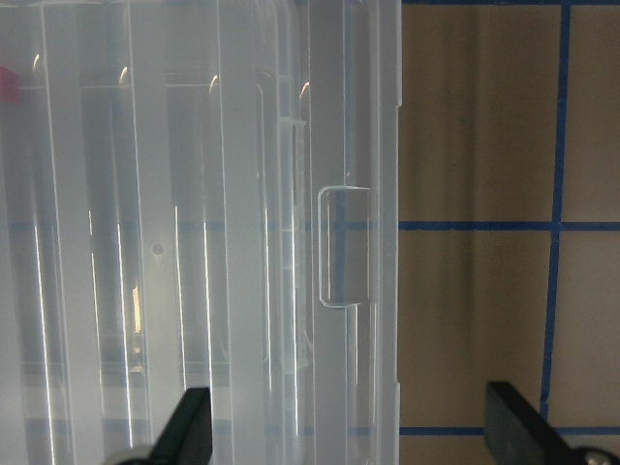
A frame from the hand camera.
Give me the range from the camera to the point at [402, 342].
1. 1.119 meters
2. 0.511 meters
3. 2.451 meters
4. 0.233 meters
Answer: 2
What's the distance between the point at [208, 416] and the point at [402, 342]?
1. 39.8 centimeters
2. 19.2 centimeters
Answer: 1
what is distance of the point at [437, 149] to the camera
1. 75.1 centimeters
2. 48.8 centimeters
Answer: 2
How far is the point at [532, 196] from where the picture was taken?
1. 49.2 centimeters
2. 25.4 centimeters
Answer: 1
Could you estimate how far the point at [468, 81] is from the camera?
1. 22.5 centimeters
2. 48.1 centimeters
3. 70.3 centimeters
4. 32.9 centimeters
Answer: 2
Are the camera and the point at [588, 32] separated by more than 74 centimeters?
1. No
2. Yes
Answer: 1
